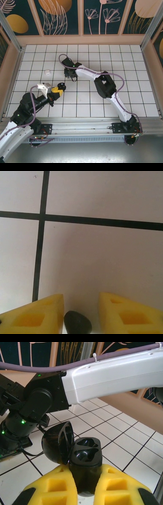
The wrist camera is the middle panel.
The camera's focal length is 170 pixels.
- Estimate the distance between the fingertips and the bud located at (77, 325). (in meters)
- 0.012 m
